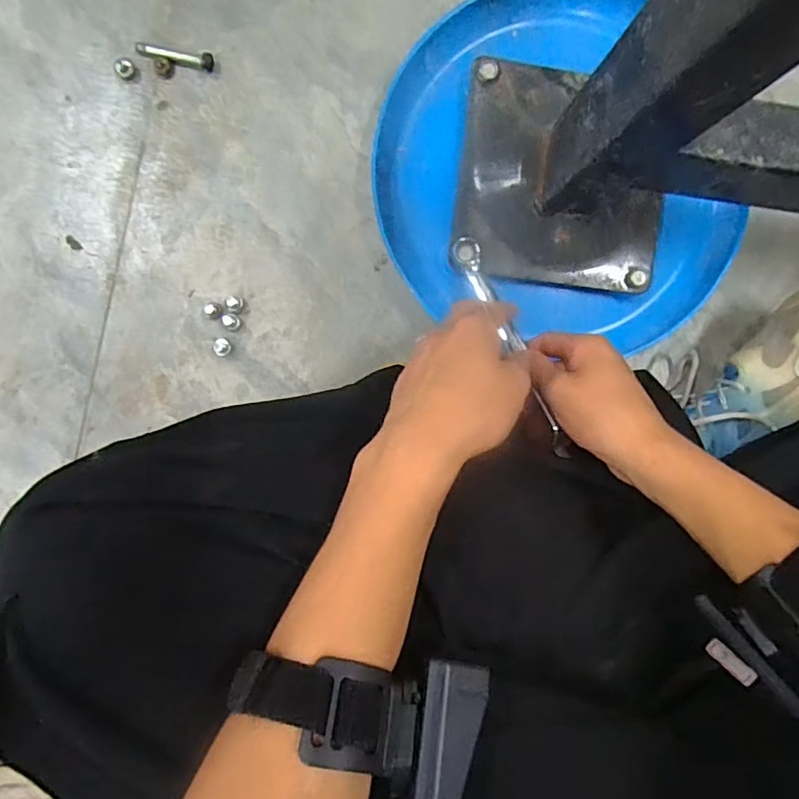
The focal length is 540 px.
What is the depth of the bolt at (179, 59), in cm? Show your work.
Opposite edges: (134, 46), (215, 63)
Actual size ≈ 6.5 cm
Size in pixels = √((215 − 134)² + (63 − 46)²) = 83 px
Depth = focal length × actual size ÷ size in pixels = 540 × 6.5 ÷ 83 = 42.3 cm
